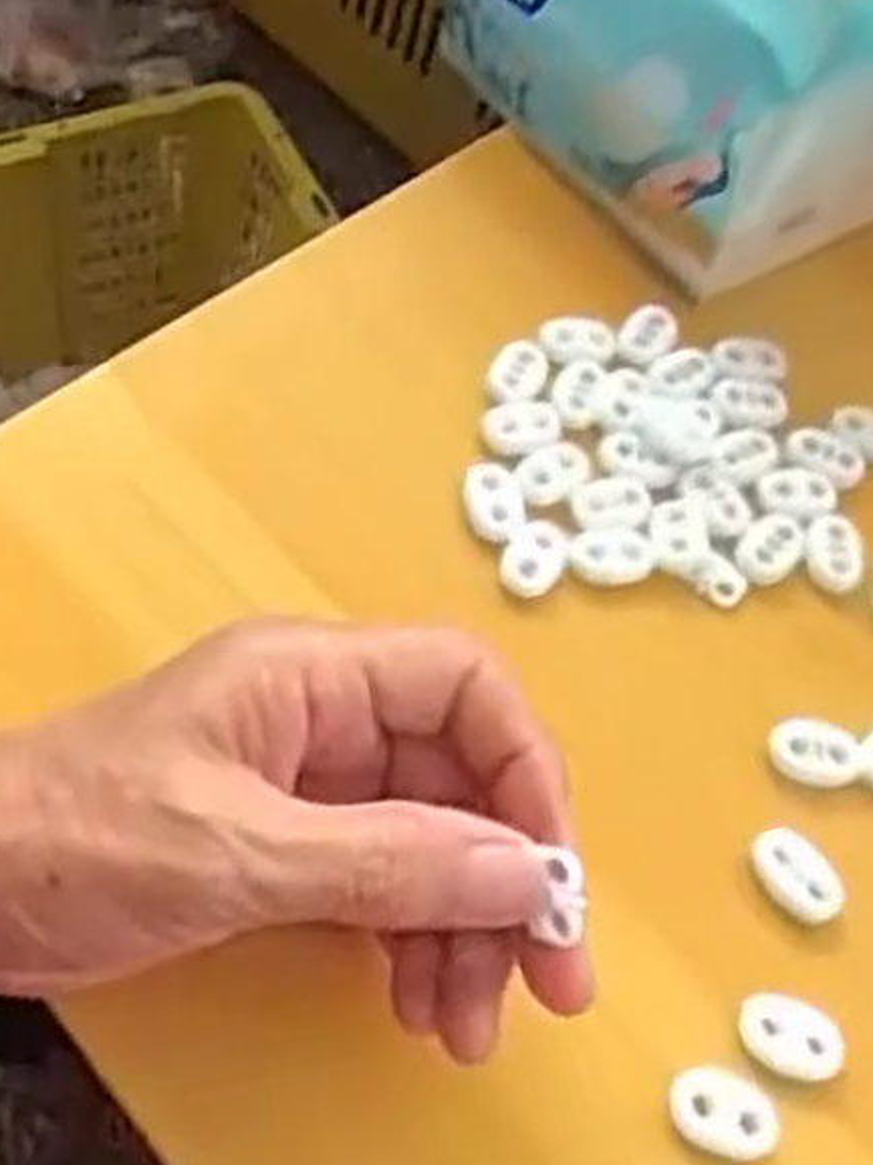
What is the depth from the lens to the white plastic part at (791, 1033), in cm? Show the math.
Edge pixels: (738, 1038), (843, 1038)
Real size across the view ≈ 2.3 cm
Apparent size = 843 − 738 = 105 px
Focal length ≈ 1470 px
Depth = focal length × real size ÷ apparent size = 1470 × 2.3 ÷ 105 = 32.2 cm
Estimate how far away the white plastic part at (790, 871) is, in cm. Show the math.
Edge pixels: (762, 832), (831, 923)
Real size across the view ≈ 2.7 cm
Apparent size = √((831 − 762)² + (923 − 832)²) = 114 px
Depth = focal length × real size ÷ apparent size = 1470 × 2.7 ÷ 114 = 34.8 cm
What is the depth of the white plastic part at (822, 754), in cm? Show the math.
Edge pixels: (767, 754), (862, 754)
Real size across the view ≈ 2.4 cm
Apparent size = 862 − 767 = 95 px
Depth = focal length × real size ÷ apparent size = 1470 × 2.4 ÷ 95 = 37.1 cm
